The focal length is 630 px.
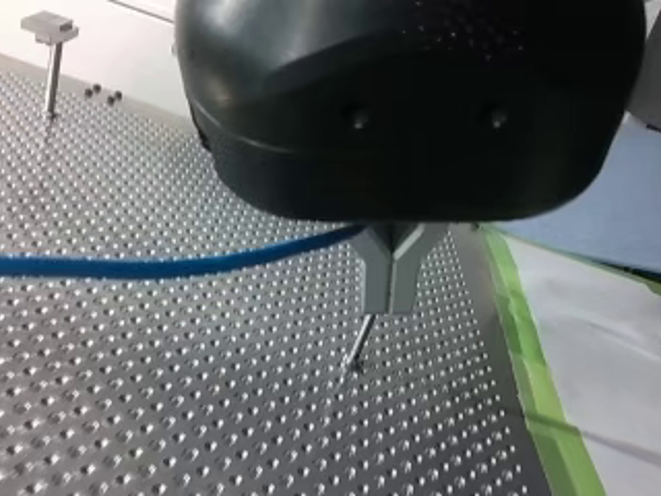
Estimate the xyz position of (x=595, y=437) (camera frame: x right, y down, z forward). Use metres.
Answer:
(0.227, 0.162, 0.531)

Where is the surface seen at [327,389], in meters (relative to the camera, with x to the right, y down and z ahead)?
(-0.002, 0.106, 0.466)

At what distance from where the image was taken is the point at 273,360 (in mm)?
478

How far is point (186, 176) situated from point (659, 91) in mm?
1144

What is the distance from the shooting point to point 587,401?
58.0cm

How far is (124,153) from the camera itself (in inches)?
28.37

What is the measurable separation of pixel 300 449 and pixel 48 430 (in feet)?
0.495

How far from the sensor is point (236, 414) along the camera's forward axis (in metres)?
0.416

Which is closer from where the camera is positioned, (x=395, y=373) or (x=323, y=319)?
(x=395, y=373)

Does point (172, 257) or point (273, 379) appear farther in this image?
point (172, 257)

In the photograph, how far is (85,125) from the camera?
0.756 metres

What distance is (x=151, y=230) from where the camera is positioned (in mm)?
591

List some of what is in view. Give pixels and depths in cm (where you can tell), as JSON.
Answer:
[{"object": "blue cable", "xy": [104, 269]}, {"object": "tabletop", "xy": [153, 412], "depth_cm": 39.3}]

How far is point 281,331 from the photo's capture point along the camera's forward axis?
1.688ft

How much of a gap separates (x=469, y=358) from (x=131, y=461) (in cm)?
32.6

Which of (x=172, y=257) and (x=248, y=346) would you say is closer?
(x=248, y=346)

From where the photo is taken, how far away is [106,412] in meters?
0.382

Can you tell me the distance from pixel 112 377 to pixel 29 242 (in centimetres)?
16.5
